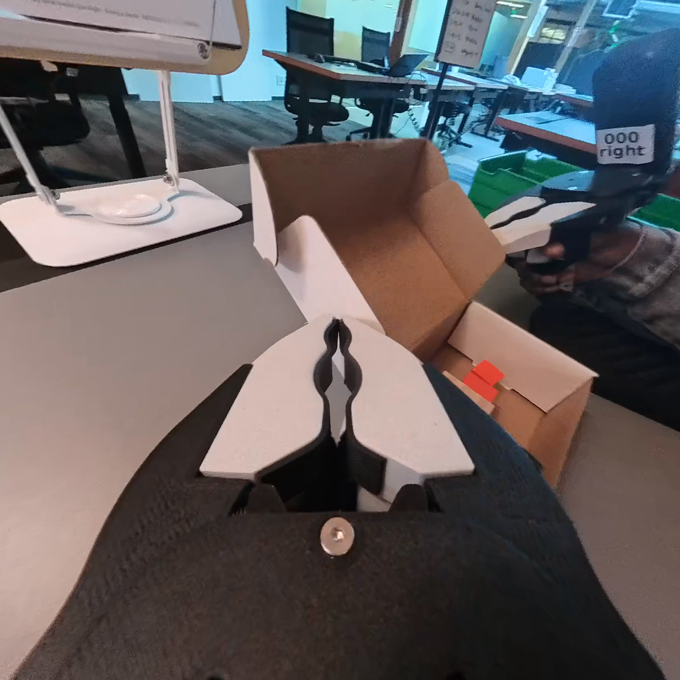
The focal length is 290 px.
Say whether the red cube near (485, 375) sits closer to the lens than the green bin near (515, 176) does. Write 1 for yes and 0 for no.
1

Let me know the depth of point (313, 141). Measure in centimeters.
roughly 275.5 centimeters

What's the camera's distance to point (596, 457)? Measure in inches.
roughly 8.7 inches

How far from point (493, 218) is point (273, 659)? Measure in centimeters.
roughly 29.1 centimeters

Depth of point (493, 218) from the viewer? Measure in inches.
roughly 9.7 inches

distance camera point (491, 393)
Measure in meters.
roughly 0.227 meters

